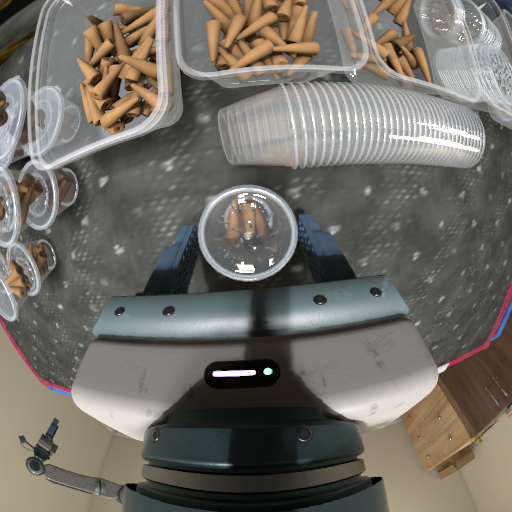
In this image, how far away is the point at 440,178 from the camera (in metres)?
0.19

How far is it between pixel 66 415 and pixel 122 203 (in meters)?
2.36

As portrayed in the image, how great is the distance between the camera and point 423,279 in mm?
241

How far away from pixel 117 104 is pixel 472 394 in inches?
79.13

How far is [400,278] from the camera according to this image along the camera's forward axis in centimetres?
23.9

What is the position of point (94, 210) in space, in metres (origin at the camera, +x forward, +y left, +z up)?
(0.199, 0.172, 0.049)

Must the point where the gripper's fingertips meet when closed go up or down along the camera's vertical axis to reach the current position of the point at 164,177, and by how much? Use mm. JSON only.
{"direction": "up", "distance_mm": 54}

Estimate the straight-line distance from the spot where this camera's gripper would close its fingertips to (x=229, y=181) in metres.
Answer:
0.06

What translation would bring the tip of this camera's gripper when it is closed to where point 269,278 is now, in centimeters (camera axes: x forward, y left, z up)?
(7.1, -2.0, -4.1)

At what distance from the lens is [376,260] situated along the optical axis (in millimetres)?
229

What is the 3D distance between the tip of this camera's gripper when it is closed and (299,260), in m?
0.08

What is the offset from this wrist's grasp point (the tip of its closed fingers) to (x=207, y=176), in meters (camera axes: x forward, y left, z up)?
(0.030, 0.037, 0.053)

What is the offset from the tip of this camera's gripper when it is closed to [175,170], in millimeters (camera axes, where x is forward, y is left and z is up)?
(27, 67, 59)

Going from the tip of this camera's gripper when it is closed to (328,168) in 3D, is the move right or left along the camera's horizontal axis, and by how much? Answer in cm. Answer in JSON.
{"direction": "right", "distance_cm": 7.2}

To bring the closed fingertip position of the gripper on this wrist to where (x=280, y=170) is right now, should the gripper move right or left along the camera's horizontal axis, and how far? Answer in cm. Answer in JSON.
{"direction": "right", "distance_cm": 2.8}

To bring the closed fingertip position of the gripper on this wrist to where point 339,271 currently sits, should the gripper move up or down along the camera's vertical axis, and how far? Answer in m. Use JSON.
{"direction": "down", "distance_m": 0.025}

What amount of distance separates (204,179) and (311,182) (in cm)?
9.7

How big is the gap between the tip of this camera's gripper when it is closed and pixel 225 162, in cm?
7.2

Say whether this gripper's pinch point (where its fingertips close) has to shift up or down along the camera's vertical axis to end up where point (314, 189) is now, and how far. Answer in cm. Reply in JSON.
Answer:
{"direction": "up", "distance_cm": 4.3}

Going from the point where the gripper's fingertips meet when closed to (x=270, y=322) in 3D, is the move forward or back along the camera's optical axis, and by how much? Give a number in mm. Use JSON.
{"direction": "back", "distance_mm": 97}
